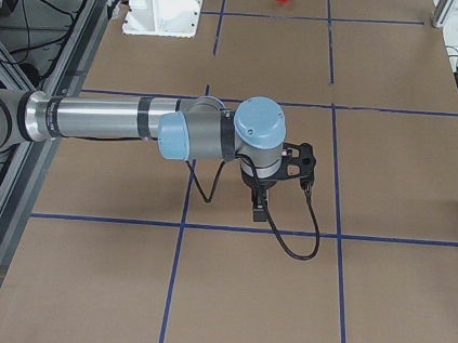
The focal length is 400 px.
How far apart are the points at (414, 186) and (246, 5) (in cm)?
87.6
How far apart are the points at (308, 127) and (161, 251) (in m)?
0.533
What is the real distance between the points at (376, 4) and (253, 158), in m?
1.111
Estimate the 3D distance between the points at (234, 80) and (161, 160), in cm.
35.4
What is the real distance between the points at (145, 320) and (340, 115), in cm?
75.7
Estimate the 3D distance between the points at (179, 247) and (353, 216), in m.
0.449
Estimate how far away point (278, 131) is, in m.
0.584
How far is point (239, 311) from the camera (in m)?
0.912
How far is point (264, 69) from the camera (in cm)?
132.5
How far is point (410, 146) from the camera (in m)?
1.161
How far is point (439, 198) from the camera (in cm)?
106.4
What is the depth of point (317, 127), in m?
1.201
